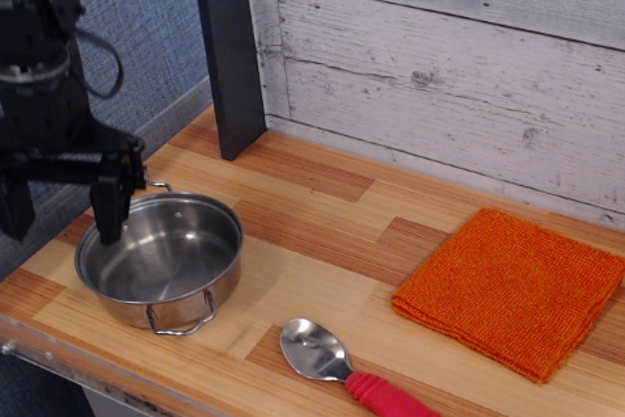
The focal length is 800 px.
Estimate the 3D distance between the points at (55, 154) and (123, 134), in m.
0.037
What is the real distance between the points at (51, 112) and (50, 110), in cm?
0.1
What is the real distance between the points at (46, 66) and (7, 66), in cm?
1.9
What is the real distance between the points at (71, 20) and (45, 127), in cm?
5.6
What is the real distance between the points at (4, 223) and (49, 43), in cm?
11.8
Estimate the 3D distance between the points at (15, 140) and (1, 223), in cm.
5.9
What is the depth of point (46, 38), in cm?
38.0
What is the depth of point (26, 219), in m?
0.470
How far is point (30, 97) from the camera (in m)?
0.396
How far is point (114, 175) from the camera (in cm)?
43.0
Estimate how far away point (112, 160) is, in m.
0.433
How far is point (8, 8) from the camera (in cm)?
36.4
